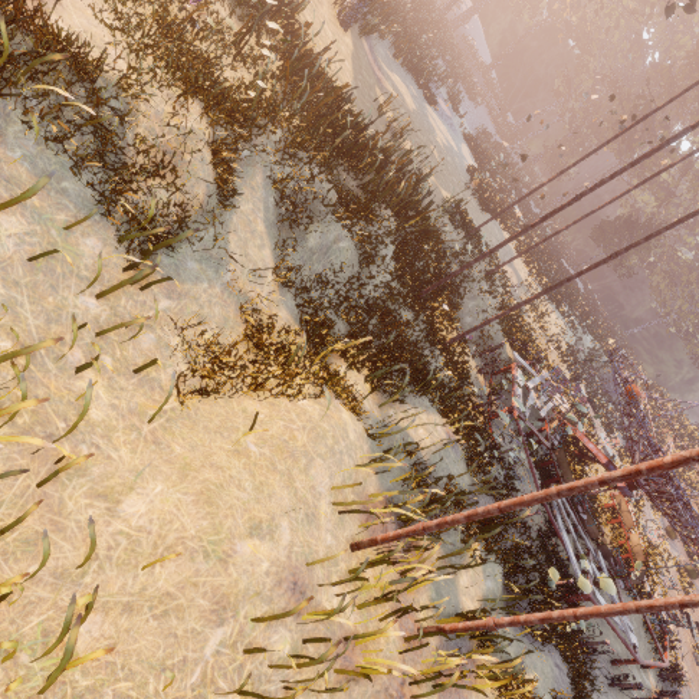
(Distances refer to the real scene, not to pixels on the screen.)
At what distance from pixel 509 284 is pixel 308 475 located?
23.8 metres

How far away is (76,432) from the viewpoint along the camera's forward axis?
17.9 feet

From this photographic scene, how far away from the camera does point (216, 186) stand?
873cm

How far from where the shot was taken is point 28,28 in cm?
603

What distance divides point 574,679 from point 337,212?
1414 cm

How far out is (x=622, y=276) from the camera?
184 feet

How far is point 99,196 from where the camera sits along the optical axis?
673 centimetres

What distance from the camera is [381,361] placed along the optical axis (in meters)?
12.8

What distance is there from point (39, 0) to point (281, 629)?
8.98m

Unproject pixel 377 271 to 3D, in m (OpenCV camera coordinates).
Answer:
(0.76, -2.25, 13.58)

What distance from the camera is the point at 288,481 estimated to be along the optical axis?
729cm

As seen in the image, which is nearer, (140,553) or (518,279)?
(140,553)

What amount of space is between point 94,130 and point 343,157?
29.5 feet

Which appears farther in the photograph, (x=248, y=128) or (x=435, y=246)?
(x=435, y=246)

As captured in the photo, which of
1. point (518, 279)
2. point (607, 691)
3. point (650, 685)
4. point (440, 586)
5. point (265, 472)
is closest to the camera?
point (265, 472)

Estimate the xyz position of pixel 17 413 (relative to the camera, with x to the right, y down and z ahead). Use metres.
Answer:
(-3.81, 0.74, 4.96)

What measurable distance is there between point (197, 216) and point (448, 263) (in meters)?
14.2

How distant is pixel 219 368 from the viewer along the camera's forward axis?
7623 millimetres

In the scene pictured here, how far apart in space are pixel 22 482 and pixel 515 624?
7367mm

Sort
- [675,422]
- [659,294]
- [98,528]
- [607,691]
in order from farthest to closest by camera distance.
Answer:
[659,294] > [675,422] > [607,691] > [98,528]

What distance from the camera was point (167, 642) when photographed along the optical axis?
474 centimetres

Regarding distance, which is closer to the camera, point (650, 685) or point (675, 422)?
point (650, 685)

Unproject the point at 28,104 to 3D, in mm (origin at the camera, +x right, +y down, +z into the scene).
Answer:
(-4247, -3224, 5900)
